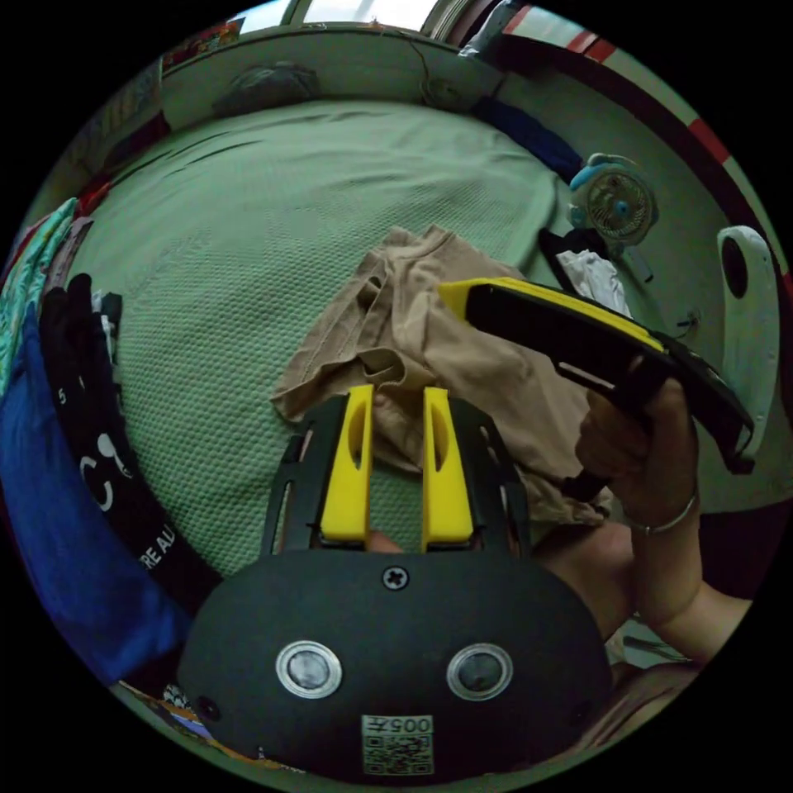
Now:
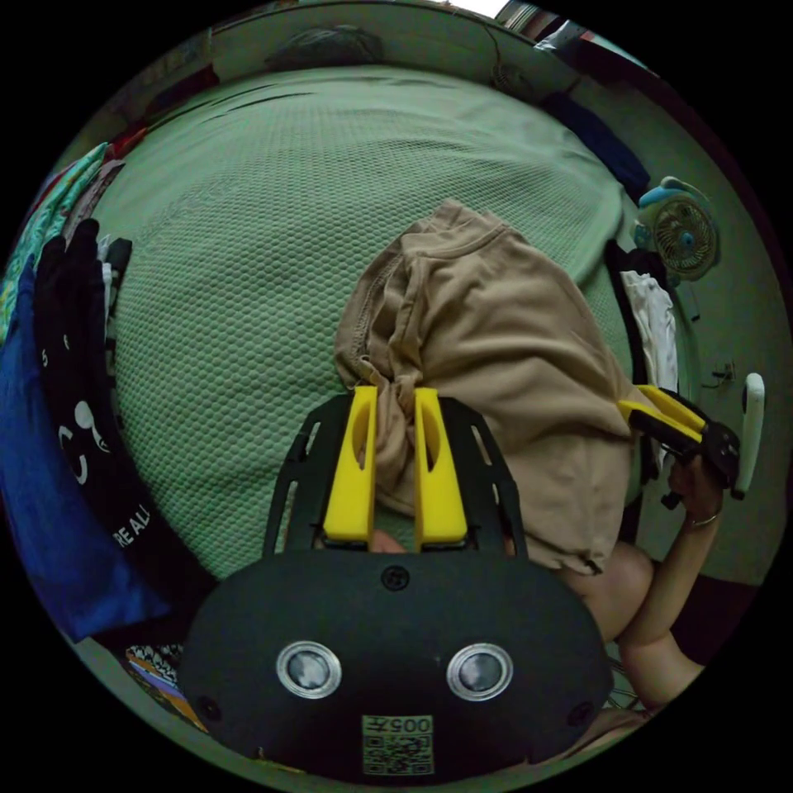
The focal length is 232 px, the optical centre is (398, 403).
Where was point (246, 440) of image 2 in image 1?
[255, 451]
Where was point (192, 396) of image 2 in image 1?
[203, 420]
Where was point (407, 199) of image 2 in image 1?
[358, 234]
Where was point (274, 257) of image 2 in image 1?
[258, 298]
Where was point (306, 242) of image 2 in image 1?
[282, 282]
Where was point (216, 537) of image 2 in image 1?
[237, 549]
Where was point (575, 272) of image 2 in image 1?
[512, 263]
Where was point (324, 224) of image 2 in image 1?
[294, 266]
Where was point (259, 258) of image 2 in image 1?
[246, 300]
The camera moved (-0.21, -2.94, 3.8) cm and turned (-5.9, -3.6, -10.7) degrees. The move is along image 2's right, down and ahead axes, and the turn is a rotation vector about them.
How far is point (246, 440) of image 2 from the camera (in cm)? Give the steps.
Match in image 1: (255, 451)
Lens distortion: too large to triangulate
Estimated depth ≈ 16.0 cm
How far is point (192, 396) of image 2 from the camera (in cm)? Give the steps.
Match in image 1: (203, 420)
Lens distortion: too large to triangulate
Estimated depth ≈ 14.7 cm
